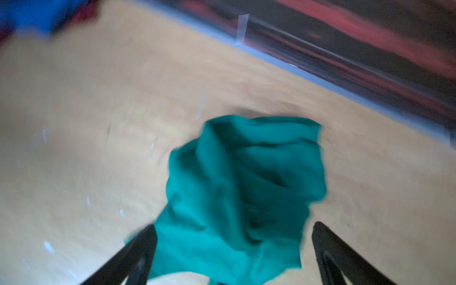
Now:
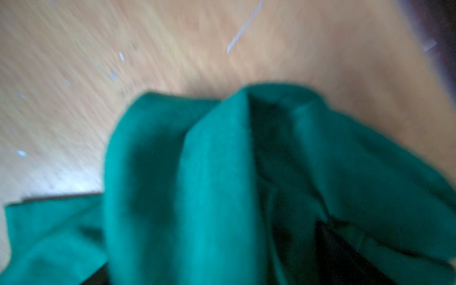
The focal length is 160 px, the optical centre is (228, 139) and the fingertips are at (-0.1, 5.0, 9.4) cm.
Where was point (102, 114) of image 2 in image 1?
[152, 176]
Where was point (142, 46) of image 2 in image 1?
[159, 137]
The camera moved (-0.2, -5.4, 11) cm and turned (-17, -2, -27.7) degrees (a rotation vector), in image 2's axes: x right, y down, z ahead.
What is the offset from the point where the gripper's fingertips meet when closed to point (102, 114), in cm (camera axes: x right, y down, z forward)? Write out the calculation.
In image 1: (152, 176)
Lens distortion: small
With the camera's turn undone = (152, 176) rotated by (17, 2, 27.7) degrees = (161, 92)
Parallax in x = 161 - 102 = 59 px
Pixels from centre = 161 - 228 = -67 px
Depth = (focal length · move right - pixels from centre · move ahead) / parallax = (160 · (-0.2) - (-67) · 11) / 59 = (-32 - (-737)) / 59 = 705 / 59 = 11.9 cm
Right of the camera = (x - centre x) · depth / focal length = (102 - 228) · 11.9 / 160 = -9.4 cm
Down from the camera = (y - centre y) · depth / focal length = (114 - 139) · 11.9 / 160 = -1.9 cm
From the fingertips = (right, down, depth) - fingertips = (-9.4, -1.9, 11.9) - (-0.1, 5.0, 9.4) = (-9.3, -6.9, 2.5) cm
Between the fingers? no
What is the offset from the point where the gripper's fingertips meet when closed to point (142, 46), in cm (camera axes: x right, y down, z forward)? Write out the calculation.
In image 1: (159, 137)
Lens distortion: small
With the camera's turn undone = (159, 137) rotated by (17, 2, 27.7) degrees = (181, 57)
Parallax in x = 181 - 142 = 39 px
Pixels from centre = 181 - 228 = -47 px
Depth = (focal length · move right - pixels from centre · move ahead) / parallax = (160 · (-0.2) - (-47) · 11) / 39 = (-32 - (-517)) / 39 = 485 / 39 = 12.4 cm
Right of the camera ≈ -6.7 cm
Down from the camera ≈ -6.8 cm
From the fingertips = (right, down, depth) - fingertips = (-6.7, -6.8, 12.4) - (-0.1, 5.0, 9.4) = (-6.6, -11.8, 3.0) cm
Between the fingers? no
